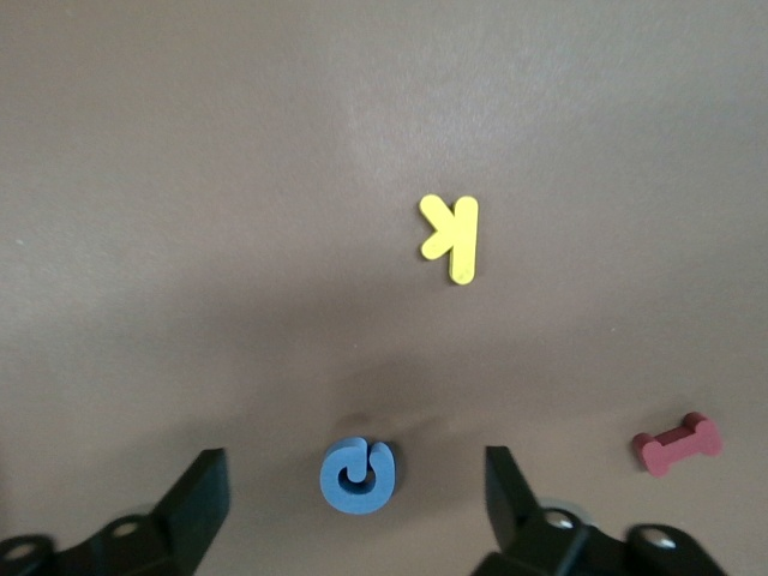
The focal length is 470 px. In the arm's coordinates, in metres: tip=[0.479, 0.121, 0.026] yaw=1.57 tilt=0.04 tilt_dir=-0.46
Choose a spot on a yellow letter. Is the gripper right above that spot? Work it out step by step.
Yellow letter: at (453, 235)
Going straight down, the gripper lands at: (361, 419)
Gap right in the picture ≈ 0.036 m
Gap up in the picture ≈ 0.077 m
Picture right, in the arm's axes = (cos(yaw), sin(yaw)) = (cos(1.57), sin(1.57)) = (0.001, 1.000)
Picture up, in the arm's axes = (-sin(yaw), cos(yaw)) = (-1.000, 0.001)
Move = gap right × picture right + gap up × picture up = 0.036 × (0.001, 1.000) + 0.077 × (-1.000, 0.001) = (-0.077, 0.036) m
New position = tip + move = (0.479, 0.121) + (-0.077, 0.036) = (0.402, 0.157) m
Distance to move = √((-0.077)² + 0.036²) = 0.085 m
Lined up (within 0.02 m)? 0.085 ≥ 0.02, so no
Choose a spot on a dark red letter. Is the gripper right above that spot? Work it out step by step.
Dark red letter: at (678, 443)
Going straight down, the gripper lands at: (361, 419)
Gap right in the picture ≈ 0.133 m
Gap up in the picture ≈ -0.010 m
Picture right, in the arm's axes = (cos(yaw), sin(yaw)) = (cos(1.57), sin(1.57)) = (0.001, 1.000)
Picture up, in the arm's axes = (-sin(yaw), cos(yaw)) = (-1.000, 0.001)
Move = gap right × picture right + gap up × picture up = 0.133 × (0.001, 1.000) + (-0.010) × (-1.000, 0.001) = (0.010, 0.133) m
New position = tip + move = (0.479, 0.121) + (0.010, 0.133) = (0.489, 0.254) m
Distance to move = √(0.010² + 0.133²) = 0.133 m
Lined up (within 0.02 m)? 0.133 ≥ 0.02, so no
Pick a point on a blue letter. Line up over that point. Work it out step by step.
Blue letter: at (357, 481)
Going straight down, the gripper lands at: (361, 419)
Gap right in the picture ≈ -0.003 m
Gap up in the picture ≈ -0.029 m
Picture right, in the arm's axes = (cos(yaw), sin(yaw)) = (cos(1.57), sin(1.57)) = (0.001, 1.000)
Picture up, in the arm's axes = (-sin(yaw), cos(yaw)) = (-1.000, 0.001)
Move = gap right × picture right + gap up × picture up = -0.003 × (0.001, 1.000) + (-0.029) × (-1.000, 0.001) = (0.029, -0.003) m
New position = tip + move = (0.479, 0.121) + (0.029, -0.003) = (0.508, 0.118) m
Distance to move = √(0.029² + (-0.003)²) = 0.029 m
Lined up before moving (within 0.02 m)? 0.029 ≥ 0.02, so no
